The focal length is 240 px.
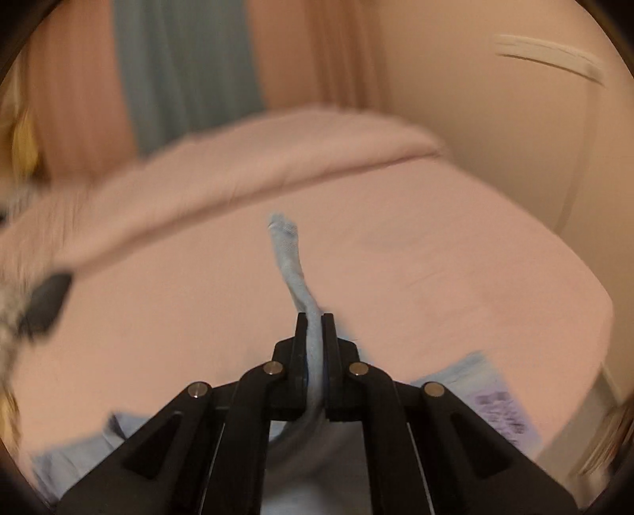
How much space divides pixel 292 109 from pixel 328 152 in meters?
0.682

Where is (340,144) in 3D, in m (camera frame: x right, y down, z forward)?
(0.052, -0.266, 0.514)

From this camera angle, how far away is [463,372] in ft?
0.618

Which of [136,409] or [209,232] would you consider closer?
[136,409]

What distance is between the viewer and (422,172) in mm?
502

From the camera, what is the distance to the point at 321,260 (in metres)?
0.341

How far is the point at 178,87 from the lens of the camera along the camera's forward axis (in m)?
0.771

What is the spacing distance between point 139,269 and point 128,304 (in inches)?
4.04

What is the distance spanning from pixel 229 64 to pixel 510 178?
121.7 centimetres

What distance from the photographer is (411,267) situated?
11.90 inches

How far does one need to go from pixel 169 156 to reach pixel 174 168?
20.8 cm

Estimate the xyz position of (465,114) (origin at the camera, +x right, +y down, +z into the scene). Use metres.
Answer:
(0.527, -0.515, 0.630)

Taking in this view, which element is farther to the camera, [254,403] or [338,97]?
[338,97]

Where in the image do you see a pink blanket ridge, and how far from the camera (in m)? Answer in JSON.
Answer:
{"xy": [246, 166], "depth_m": 0.498}

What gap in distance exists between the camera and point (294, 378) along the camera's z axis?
0.269 ft

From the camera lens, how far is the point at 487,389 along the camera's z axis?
6.55 inches

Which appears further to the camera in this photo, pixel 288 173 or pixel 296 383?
pixel 288 173

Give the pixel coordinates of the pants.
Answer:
(291, 261)

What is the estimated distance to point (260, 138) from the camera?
68.3 cm
